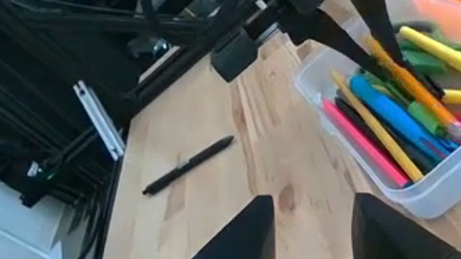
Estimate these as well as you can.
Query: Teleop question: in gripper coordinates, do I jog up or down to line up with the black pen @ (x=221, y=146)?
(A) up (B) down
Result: B
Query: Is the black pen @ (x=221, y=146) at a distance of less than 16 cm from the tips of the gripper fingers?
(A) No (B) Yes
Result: A
